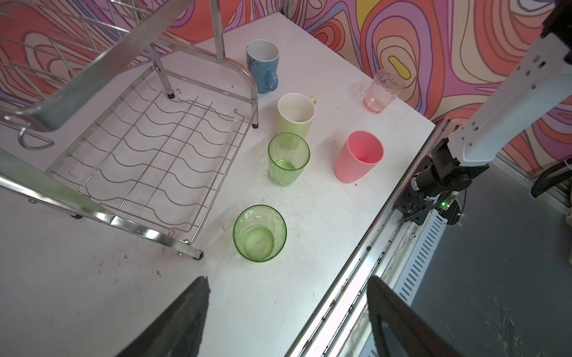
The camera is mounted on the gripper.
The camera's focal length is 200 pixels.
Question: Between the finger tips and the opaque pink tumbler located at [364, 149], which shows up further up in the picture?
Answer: the opaque pink tumbler located at [364, 149]

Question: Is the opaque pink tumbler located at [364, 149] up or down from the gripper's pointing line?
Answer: down

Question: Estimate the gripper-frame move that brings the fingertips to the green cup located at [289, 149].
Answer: right: 8 mm / down: 63 mm / forward: 361 mm

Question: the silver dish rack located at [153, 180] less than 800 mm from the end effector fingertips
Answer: yes

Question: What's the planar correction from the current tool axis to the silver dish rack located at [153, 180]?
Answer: left: 272 mm / down: 105 mm

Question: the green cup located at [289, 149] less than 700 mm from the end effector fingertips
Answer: yes

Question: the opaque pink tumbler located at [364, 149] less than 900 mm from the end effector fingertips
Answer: yes

